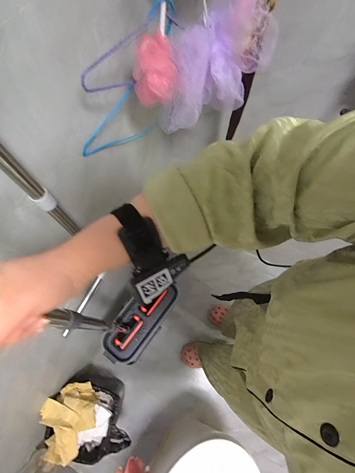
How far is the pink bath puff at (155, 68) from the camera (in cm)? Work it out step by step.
Endpoints: (145, 34), (161, 104)
True size ≈ 11.5 cm
Apparent size = √((161 − 145)² + (104 − 34)²) = 72 px
Focal length ≈ 230 px
Depth = focal length × true size ÷ apparent size = 230 × 11.5 ÷ 72 = 36.7 cm
